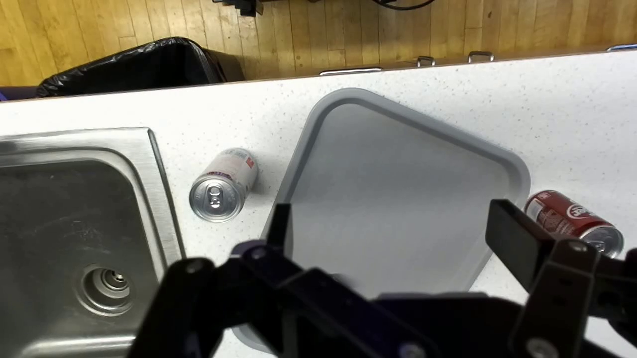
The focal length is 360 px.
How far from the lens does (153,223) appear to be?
19.68 inches

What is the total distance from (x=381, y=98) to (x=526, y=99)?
0.183 metres

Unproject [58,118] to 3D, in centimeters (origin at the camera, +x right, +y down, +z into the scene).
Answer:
(-32.6, -7.0, 45.0)

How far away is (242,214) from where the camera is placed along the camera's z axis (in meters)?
0.496

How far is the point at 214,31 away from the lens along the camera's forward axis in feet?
4.026

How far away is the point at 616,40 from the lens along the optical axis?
1.236 meters

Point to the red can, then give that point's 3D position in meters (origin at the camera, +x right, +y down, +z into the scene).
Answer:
(562, 216), at (0.285, 0.049, 0.429)

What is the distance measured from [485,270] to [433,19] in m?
0.958

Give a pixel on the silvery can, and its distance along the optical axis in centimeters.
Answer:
(229, 179), 37.2 centimeters

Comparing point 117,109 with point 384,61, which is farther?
point 384,61

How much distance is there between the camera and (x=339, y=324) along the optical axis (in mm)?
77

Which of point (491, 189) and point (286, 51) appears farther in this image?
point (286, 51)

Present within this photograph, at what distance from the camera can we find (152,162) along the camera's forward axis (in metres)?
0.468

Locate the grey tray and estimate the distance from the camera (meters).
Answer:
(398, 174), 0.477 meters

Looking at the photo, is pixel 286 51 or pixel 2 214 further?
pixel 286 51

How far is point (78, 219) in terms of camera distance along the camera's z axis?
2.084 ft

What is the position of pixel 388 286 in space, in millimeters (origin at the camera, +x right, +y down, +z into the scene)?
(98, 164, 534)

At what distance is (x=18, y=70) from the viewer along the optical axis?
125.5 centimetres

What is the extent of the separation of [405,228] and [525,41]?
3.510 ft

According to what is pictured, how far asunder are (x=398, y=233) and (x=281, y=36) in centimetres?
94.5
